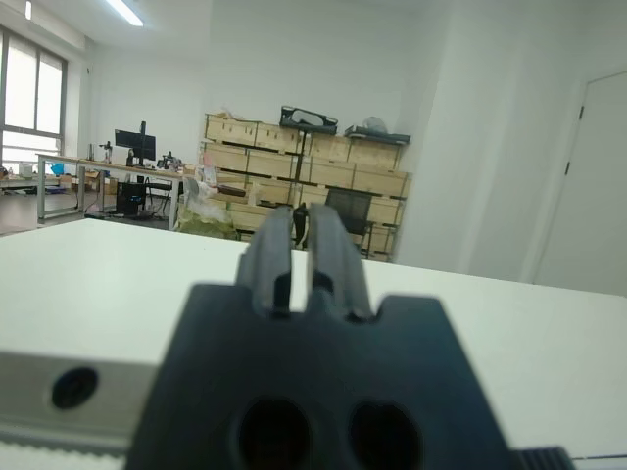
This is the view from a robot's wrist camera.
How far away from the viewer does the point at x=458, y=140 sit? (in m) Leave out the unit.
2.335
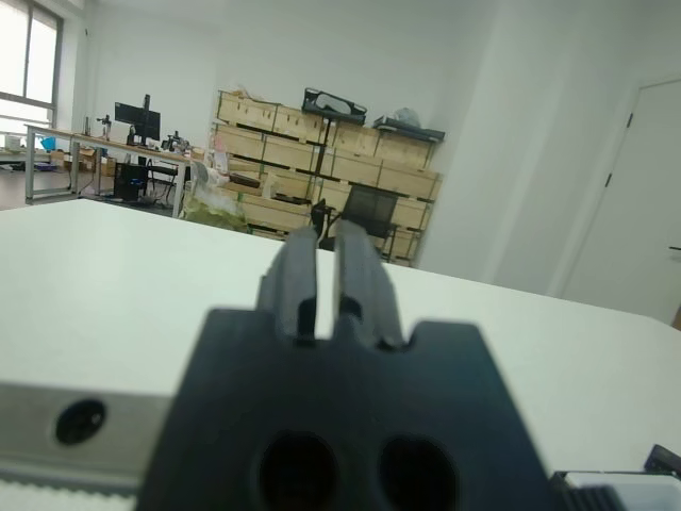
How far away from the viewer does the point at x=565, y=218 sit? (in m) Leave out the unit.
2.292
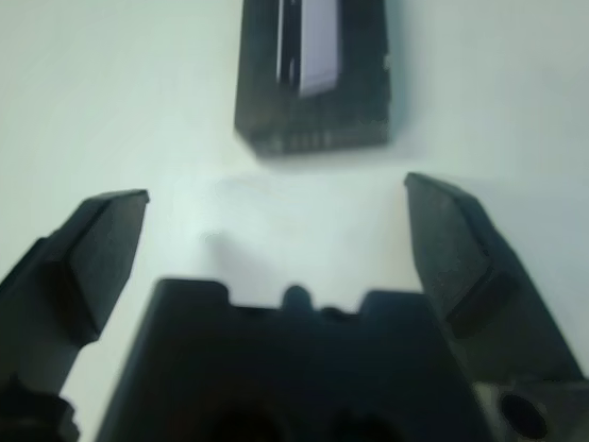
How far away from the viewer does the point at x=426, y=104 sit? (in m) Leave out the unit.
0.126
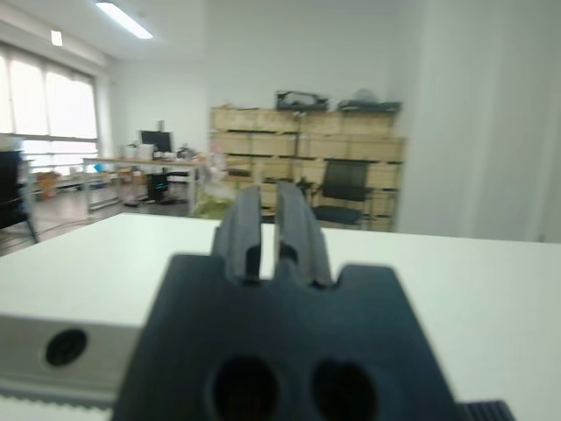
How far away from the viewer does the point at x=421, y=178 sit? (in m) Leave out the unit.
2.407
